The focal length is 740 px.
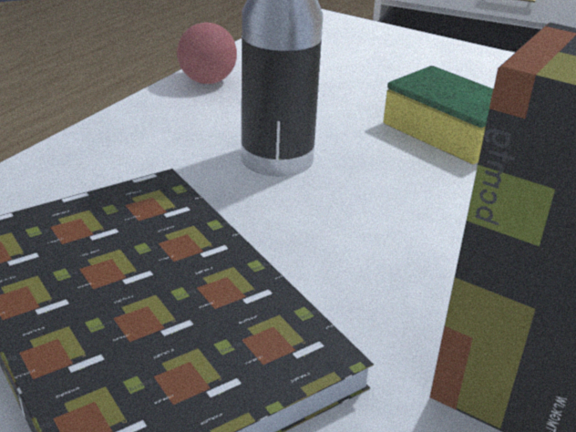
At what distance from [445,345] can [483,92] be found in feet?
1.055

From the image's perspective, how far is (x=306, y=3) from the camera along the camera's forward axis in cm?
51.5

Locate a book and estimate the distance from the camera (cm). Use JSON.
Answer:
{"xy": [148, 318], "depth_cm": 40.8}

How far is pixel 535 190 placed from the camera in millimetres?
304

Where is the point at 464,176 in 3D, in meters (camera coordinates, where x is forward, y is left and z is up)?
(0.589, -0.140, 0.031)

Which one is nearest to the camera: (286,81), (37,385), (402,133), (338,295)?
(37,385)

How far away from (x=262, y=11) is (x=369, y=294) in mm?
208

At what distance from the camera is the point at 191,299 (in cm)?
42.3

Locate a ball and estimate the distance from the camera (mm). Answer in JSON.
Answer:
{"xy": [207, 53], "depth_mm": 678}

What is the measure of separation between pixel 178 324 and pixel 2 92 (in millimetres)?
2376

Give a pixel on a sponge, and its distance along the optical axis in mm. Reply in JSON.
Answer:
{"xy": [439, 110], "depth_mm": 608}

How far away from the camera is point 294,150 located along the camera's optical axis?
567 millimetres

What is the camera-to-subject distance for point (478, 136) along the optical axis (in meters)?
0.589

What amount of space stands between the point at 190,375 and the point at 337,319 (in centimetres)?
10.5

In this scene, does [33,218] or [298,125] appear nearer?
[33,218]

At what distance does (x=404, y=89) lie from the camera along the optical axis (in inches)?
24.70

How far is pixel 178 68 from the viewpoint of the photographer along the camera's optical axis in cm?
277.7

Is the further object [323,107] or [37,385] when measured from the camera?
[323,107]

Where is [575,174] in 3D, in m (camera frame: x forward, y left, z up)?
(0.291, -0.113, 0.016)

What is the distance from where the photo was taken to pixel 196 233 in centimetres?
47.7
